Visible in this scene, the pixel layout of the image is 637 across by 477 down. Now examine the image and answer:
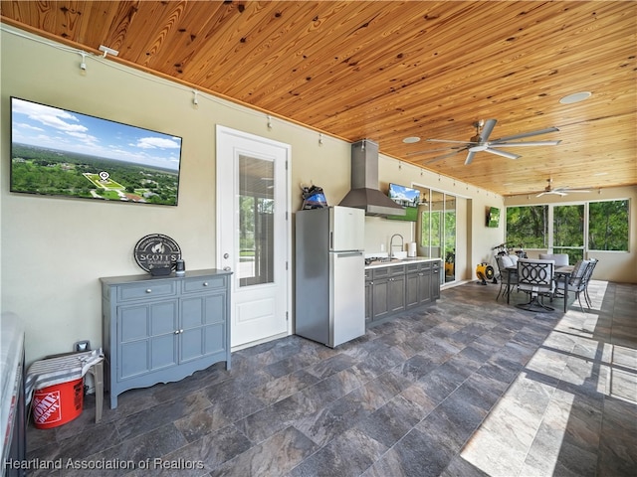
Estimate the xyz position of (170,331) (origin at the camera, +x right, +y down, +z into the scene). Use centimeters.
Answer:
(-125, 79, 243)

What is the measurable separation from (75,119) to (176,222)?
3.59 feet

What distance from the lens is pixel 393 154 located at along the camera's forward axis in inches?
211

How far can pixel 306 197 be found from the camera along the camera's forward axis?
3854 mm

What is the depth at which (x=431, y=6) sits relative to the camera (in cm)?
189

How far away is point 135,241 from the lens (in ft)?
8.54

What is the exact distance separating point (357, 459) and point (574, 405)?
1855mm

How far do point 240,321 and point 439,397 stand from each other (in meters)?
2.18

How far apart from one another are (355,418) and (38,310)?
2526 millimetres

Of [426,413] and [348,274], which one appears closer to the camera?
[426,413]

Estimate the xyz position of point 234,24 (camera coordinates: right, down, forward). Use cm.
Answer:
(-61, -155, 207)

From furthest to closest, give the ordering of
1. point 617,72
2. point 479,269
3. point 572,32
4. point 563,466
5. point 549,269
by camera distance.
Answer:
point 479,269 → point 549,269 → point 617,72 → point 572,32 → point 563,466

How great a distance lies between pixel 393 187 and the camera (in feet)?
17.3

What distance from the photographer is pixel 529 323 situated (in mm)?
4375

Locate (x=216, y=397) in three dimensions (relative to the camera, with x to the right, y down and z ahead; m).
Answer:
(-0.84, 1.32, 2.36)

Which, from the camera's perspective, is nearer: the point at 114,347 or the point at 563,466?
the point at 563,466

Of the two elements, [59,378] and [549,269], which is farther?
[549,269]

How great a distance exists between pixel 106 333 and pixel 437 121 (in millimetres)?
4343

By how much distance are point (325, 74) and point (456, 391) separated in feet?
10.1

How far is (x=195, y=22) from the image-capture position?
2.06 m

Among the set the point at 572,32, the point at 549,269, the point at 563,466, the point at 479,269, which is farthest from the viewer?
the point at 479,269

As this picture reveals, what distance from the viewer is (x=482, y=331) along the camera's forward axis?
3988 mm

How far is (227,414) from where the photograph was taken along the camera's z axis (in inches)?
84.2
